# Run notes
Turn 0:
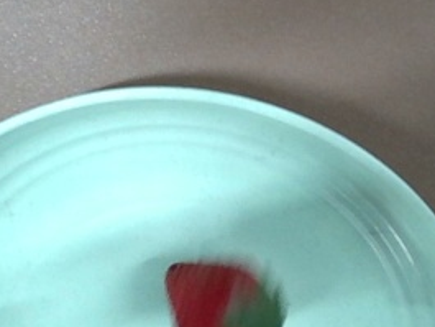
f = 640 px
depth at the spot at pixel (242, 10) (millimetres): 189
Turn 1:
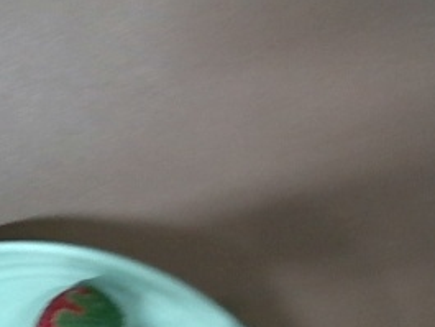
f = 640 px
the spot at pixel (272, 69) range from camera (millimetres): 220
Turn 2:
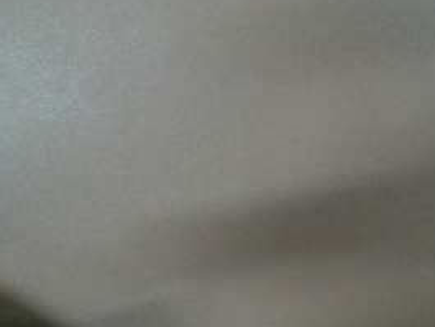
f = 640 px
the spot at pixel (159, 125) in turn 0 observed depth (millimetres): 185
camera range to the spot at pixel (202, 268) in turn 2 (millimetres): 262
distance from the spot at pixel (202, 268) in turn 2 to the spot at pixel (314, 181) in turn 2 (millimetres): 58
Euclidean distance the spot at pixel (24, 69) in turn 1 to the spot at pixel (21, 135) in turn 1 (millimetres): 23
